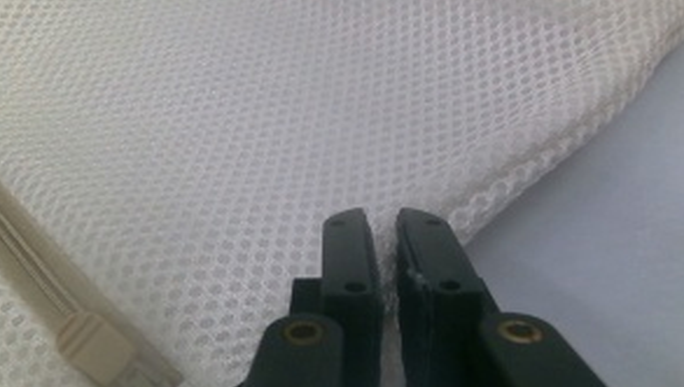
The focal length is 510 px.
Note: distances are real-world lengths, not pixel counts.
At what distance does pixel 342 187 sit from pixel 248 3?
9.7 centimetres

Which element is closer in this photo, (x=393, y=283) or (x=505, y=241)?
(x=393, y=283)

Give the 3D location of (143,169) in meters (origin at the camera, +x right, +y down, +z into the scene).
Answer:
(-0.055, -0.007, 0.141)

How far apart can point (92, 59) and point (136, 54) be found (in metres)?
0.016

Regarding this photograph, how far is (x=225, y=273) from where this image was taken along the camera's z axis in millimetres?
109

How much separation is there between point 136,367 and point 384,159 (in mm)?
74

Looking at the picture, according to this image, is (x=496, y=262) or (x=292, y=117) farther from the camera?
(x=292, y=117)

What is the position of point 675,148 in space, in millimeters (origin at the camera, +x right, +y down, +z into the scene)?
(97, -13, 149)

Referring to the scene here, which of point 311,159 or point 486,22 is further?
point 486,22

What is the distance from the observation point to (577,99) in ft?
0.434

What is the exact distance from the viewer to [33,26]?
184mm

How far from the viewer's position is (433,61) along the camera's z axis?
0.160m

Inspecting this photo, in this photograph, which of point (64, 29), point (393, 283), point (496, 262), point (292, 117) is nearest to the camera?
point (393, 283)

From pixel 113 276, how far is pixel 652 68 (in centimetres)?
16.6

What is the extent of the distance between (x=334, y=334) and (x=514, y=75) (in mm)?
110

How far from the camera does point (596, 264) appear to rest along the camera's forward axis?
129 mm

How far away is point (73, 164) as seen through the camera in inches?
5.61

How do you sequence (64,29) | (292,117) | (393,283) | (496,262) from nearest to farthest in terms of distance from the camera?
1. (393,283)
2. (496,262)
3. (292,117)
4. (64,29)

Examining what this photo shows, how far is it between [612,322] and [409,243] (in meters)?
0.065

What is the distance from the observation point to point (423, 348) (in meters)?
0.075

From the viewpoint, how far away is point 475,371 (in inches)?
2.69

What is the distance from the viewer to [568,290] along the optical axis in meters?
0.125

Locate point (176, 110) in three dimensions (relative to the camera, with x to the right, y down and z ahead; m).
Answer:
(-0.052, -0.026, 0.160)
